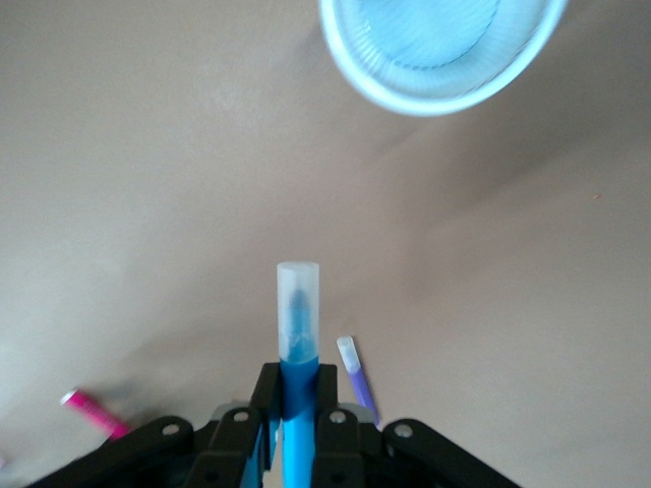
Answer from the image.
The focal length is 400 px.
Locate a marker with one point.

(x=298, y=316)

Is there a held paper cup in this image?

No

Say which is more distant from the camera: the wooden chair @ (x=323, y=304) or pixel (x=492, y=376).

This photo doesn't show any wooden chair.

